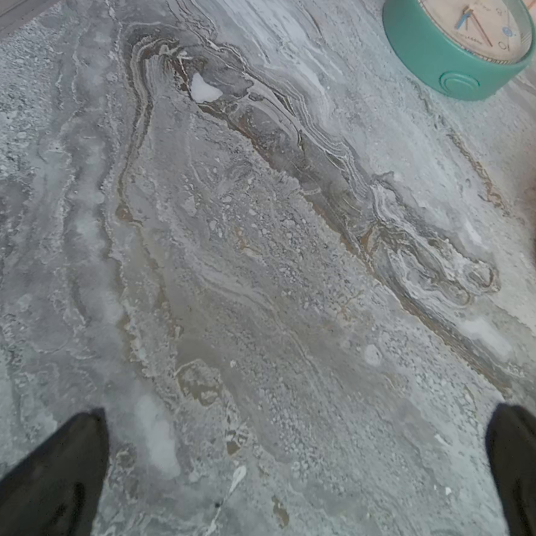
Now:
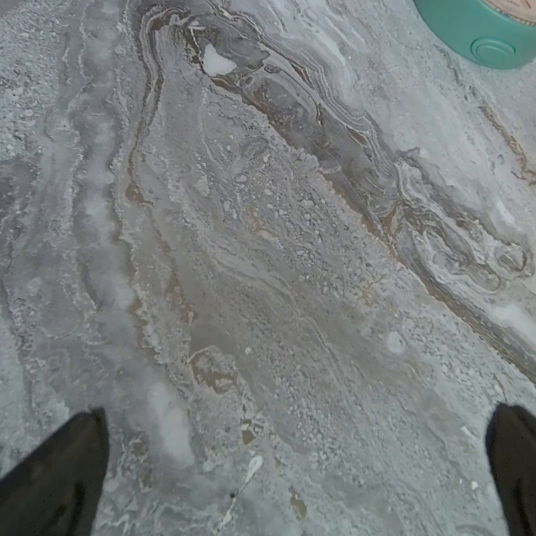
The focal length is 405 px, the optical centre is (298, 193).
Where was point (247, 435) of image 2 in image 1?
[232, 445]
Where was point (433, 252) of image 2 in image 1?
[407, 269]
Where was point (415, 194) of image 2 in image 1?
[389, 215]
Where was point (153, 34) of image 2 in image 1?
[144, 62]
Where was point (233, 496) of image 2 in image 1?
[218, 506]
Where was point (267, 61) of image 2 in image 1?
[251, 89]
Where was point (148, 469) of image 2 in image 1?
[134, 481]
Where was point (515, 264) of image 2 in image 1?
[482, 280]
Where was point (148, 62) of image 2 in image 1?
[138, 89]
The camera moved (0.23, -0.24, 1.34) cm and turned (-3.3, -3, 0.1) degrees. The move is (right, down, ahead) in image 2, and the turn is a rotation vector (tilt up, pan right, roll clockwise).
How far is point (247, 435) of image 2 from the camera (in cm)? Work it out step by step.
In image 1: (232, 445)
Lens distortion: small, but non-square pixels can throw off triangulation
Depth by eye ≈ 17.5 cm
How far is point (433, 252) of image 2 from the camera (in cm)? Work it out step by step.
In image 1: (407, 269)
Lens distortion: small
With the camera's turn undone = (407, 269) rotated by (3.3, 3, -0.1) degrees = (429, 246)
Disparity in y = 246 − 252 = -6 px, too small to triangulate
Depth by eye ≈ 23.2 cm
